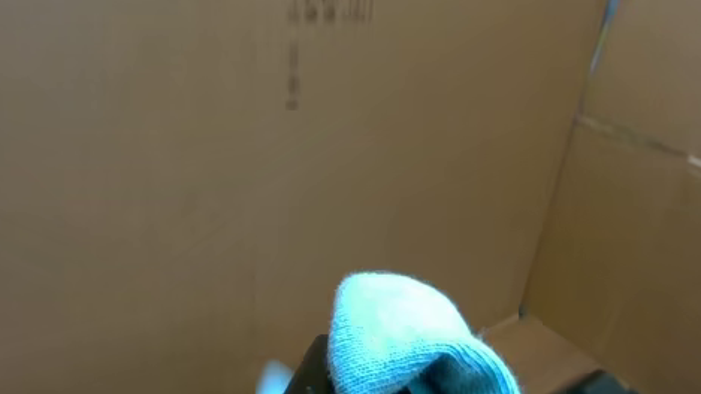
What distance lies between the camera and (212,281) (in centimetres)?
61.0

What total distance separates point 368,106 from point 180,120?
0.798ft

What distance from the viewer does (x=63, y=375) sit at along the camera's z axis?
1.787 ft

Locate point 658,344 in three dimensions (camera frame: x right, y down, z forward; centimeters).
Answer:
(57.3, 27.4, 89.6)

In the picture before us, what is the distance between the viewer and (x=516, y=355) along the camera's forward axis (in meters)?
1.01

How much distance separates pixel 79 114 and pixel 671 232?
0.91 metres

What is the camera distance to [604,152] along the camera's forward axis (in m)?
0.91

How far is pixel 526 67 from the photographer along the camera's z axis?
78.3 cm

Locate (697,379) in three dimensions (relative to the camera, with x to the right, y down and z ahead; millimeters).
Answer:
(615, 324, 854)

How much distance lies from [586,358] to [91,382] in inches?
36.19

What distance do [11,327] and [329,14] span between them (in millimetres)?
464

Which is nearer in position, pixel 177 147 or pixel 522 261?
pixel 177 147

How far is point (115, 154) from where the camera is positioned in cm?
46.6

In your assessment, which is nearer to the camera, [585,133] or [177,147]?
[177,147]

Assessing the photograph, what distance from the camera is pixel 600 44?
87.5 cm

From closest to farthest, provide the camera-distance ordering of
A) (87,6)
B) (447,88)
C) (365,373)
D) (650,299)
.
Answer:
(365,373)
(87,6)
(447,88)
(650,299)

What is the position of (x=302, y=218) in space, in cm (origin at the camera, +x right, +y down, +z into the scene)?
(-6.4, 2.9, 65.0)

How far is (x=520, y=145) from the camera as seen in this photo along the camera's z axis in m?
0.87

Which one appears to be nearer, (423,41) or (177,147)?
(177,147)

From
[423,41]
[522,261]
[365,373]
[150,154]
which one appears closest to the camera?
[365,373]

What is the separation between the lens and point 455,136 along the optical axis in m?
0.75

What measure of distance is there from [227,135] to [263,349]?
1.147 ft

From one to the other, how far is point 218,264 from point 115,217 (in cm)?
14.6
